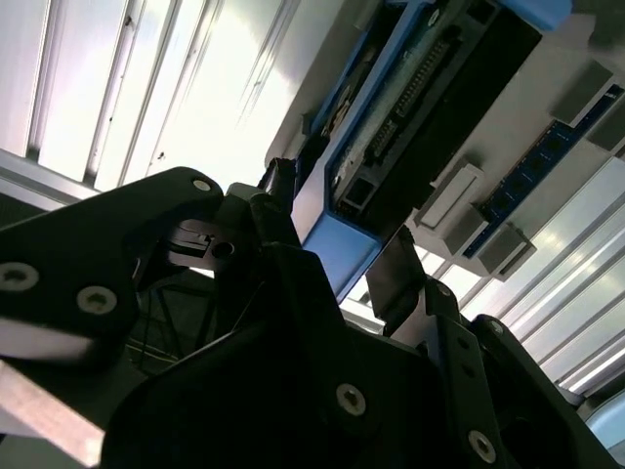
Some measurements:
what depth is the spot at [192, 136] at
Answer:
I'd estimate 10.5 inches.
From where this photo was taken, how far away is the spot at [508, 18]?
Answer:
It's about 3.6 inches away.
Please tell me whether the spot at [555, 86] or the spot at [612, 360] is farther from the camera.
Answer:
The spot at [612, 360], it's more distant.
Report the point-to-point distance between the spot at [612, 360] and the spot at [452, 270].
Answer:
Estimated: 8.3 inches.
